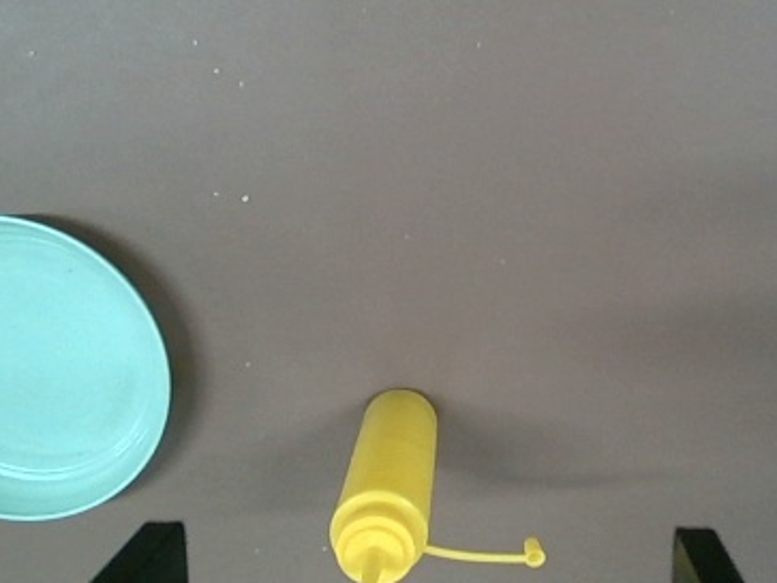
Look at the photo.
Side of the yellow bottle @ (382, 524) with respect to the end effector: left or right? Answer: Easy: left.
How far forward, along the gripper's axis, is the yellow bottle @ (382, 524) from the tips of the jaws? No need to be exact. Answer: 20 cm along the approach axis.
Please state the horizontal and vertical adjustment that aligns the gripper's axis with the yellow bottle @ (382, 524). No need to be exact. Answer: It's 4 cm to the left and 9 cm down.
